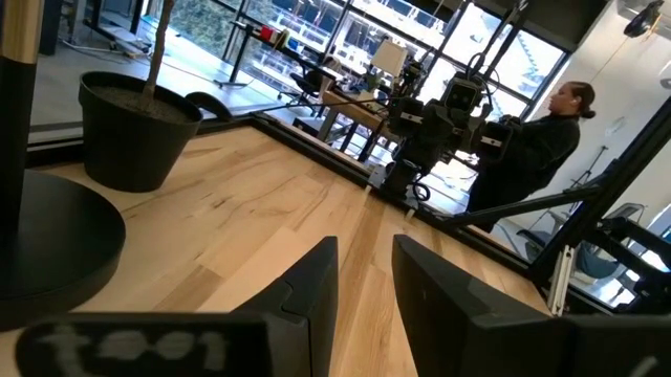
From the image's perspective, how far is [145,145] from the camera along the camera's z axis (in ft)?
1.132

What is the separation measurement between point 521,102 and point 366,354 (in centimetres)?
425.7

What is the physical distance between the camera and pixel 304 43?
3.777 m

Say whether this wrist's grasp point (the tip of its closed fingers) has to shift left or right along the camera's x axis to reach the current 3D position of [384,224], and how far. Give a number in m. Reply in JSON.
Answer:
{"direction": "right", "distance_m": 0.076}

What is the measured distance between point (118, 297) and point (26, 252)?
0.067m

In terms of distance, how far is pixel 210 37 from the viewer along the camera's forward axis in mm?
4092

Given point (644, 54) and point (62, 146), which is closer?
point (62, 146)

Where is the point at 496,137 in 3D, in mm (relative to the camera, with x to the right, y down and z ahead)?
(265, -91, 565)

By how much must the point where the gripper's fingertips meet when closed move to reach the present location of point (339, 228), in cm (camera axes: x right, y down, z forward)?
(-0.8, 3.9, 42.5)

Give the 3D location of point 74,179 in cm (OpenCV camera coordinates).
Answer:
(-27.4, -1.3, 35.0)

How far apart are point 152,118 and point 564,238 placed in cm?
76.2

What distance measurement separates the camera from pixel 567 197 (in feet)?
2.212

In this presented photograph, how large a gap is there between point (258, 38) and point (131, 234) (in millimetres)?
3884

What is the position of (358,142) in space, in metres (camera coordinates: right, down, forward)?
(0.157, -0.383, 2.661)

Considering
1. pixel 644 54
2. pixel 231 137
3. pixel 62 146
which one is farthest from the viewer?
pixel 644 54

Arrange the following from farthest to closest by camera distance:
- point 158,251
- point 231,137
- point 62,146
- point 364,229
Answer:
point 231,137 > point 364,229 > point 62,146 > point 158,251

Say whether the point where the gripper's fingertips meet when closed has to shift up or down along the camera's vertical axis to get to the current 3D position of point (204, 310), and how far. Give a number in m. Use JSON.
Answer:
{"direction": "down", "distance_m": 0.082}

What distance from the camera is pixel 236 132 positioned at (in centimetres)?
68.9

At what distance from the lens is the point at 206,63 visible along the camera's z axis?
399.6 cm

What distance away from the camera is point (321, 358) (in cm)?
7.0

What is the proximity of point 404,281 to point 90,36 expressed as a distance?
433.2 centimetres

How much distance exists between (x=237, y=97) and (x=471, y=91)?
10.636 ft

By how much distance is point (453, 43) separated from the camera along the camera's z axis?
148.78 inches

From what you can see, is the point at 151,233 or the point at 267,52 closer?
the point at 151,233

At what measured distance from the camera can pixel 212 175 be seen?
1.614 feet

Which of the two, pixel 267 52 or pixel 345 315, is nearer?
pixel 345 315

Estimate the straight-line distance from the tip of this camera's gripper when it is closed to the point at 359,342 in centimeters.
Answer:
26.5
